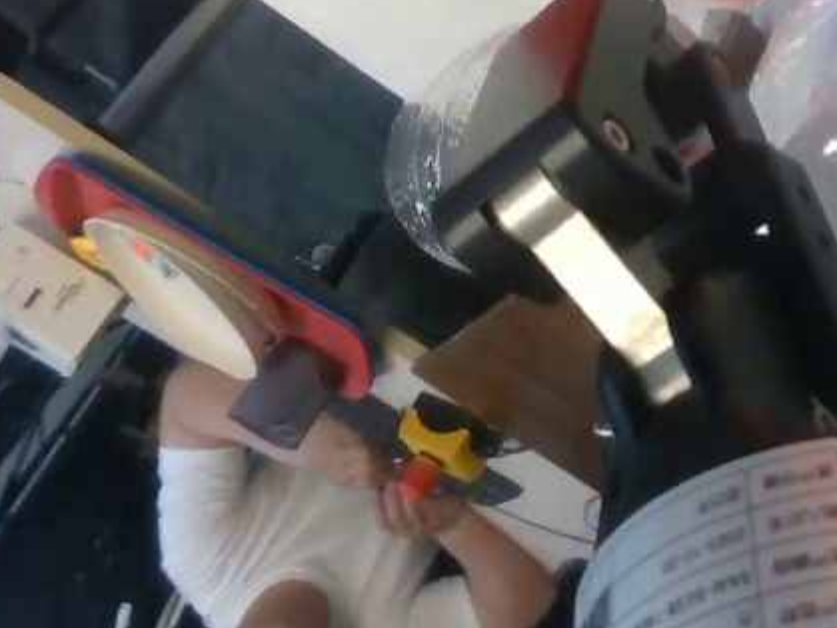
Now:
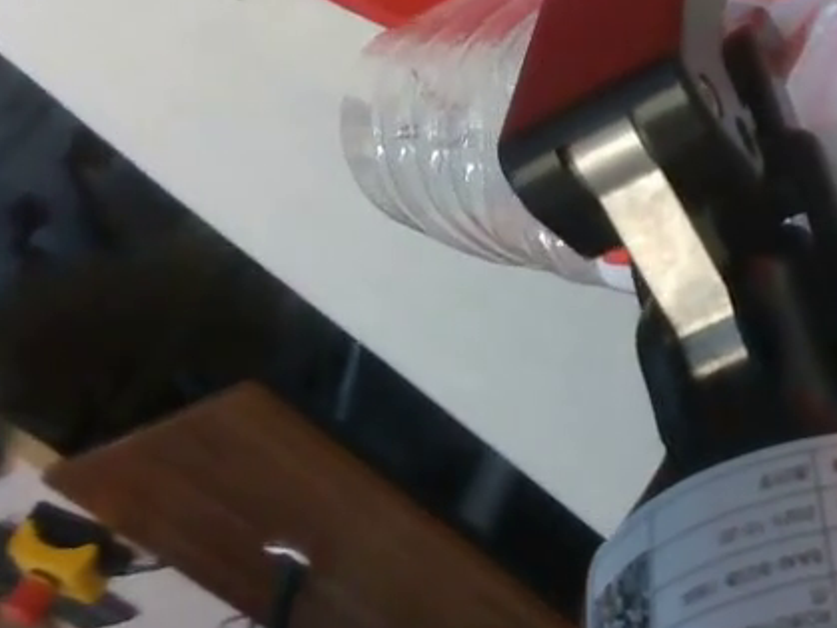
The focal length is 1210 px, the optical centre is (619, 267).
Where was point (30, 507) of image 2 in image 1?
[415, 397]
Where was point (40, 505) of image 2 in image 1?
[421, 395]
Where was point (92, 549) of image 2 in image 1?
[465, 433]
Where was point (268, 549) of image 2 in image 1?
[598, 431]
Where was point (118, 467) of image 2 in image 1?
[463, 358]
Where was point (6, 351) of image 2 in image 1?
[411, 262]
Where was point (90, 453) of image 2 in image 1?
[442, 346]
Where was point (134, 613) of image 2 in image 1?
[519, 490]
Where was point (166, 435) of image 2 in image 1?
[488, 328]
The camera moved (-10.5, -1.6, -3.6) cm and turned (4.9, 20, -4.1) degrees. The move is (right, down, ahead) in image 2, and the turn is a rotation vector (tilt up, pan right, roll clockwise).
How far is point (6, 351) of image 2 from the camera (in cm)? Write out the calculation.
Same point in image 1: (411, 262)
Lens distortion: too large to triangulate
Estimated depth ≈ 167.1 cm
